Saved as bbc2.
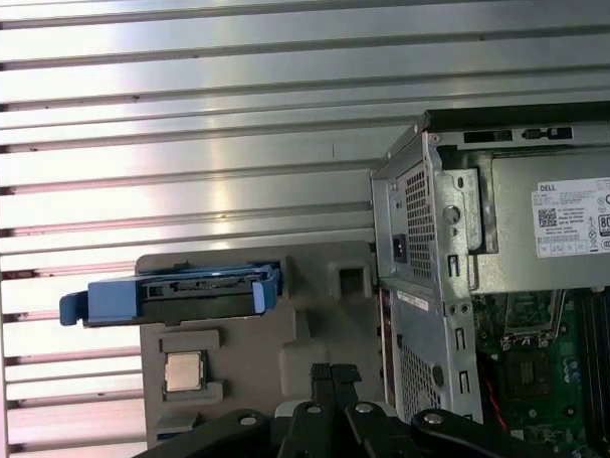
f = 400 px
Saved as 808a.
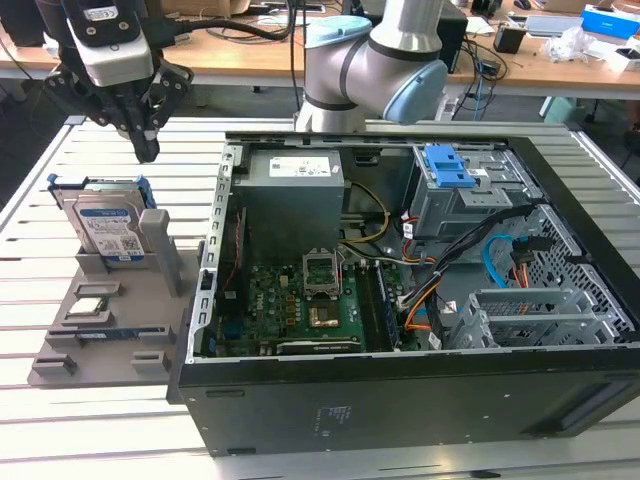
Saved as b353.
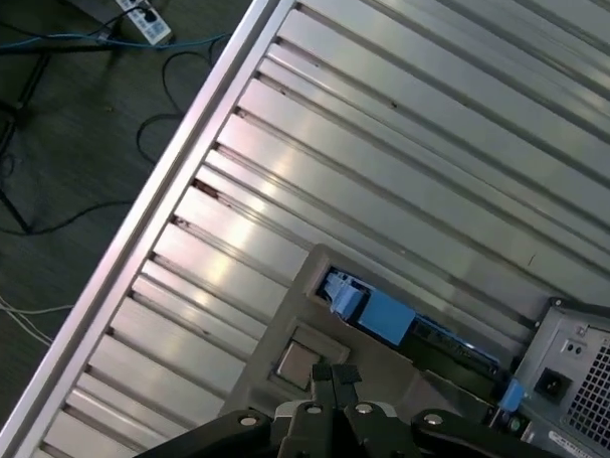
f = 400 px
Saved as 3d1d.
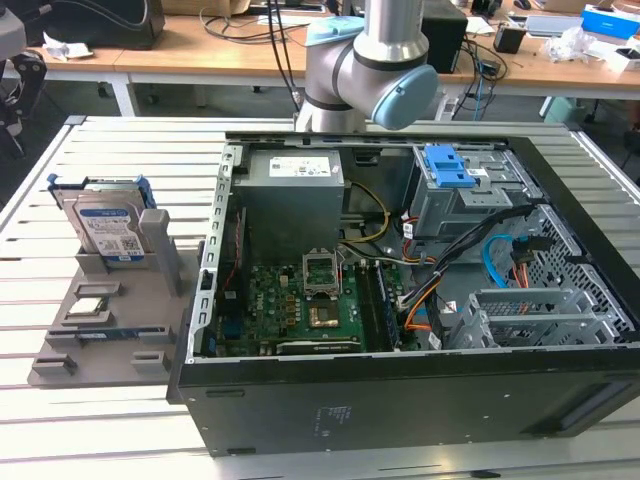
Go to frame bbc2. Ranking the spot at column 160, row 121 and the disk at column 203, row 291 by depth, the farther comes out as the spot at column 160, row 121.
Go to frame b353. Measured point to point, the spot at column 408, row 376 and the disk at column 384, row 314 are 182 millimeters apart.
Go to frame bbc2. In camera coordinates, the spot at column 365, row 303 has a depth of 374 millimeters.
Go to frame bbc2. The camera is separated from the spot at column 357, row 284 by 350 millimeters.
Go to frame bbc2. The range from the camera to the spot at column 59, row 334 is 373 millimeters.
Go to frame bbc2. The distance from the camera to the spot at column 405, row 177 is 314 millimeters.
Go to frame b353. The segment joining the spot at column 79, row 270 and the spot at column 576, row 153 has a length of 1252 millimeters.
